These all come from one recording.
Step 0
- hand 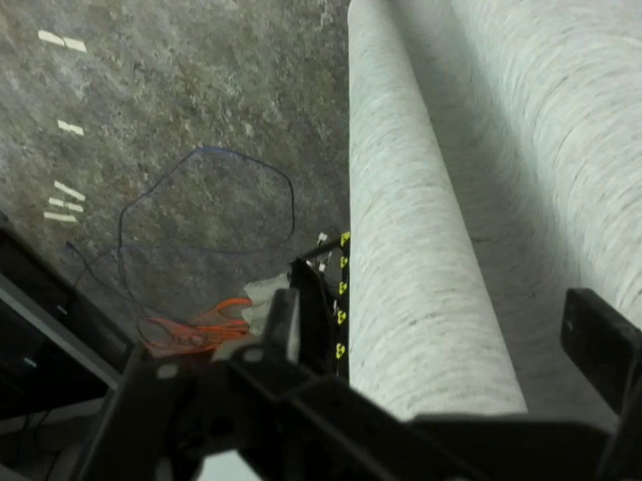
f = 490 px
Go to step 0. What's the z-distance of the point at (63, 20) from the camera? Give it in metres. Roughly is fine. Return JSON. {"result_m": 1.4}
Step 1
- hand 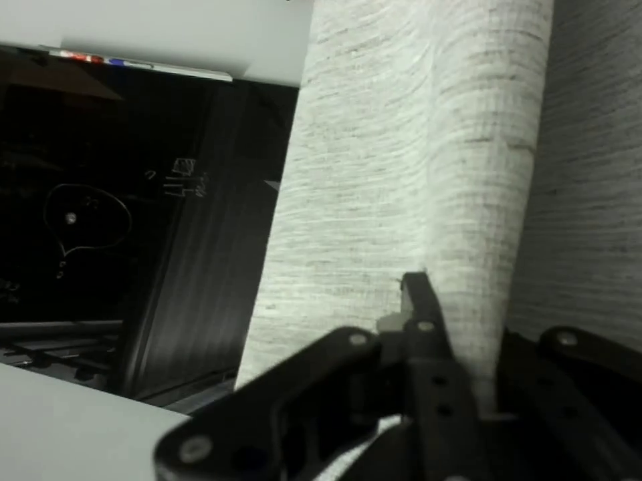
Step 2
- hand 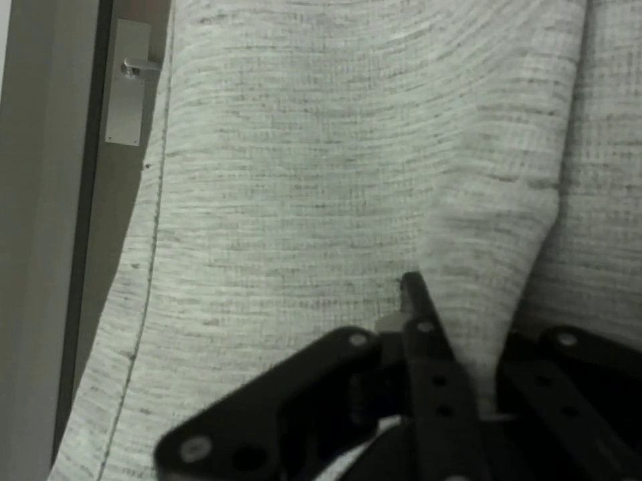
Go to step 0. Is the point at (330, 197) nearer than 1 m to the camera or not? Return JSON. {"result": false}
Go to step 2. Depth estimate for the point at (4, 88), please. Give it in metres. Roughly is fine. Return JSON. {"result_m": 1.3}
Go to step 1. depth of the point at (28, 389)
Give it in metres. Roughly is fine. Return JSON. {"result_m": 1.5}
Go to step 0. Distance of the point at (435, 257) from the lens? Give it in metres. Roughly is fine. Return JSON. {"result_m": 0.3}
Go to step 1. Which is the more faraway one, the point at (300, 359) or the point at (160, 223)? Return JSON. {"result": "point at (160, 223)"}
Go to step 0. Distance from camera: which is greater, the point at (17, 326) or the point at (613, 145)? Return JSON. {"result": "point at (17, 326)"}
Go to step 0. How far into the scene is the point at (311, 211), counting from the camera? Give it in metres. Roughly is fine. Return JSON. {"result_m": 1.7}
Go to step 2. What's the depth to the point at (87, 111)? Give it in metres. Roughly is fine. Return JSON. {"result_m": 1.6}
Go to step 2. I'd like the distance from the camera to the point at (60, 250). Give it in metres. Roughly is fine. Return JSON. {"result_m": 1.6}
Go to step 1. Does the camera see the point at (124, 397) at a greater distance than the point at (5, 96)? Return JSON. {"result": false}
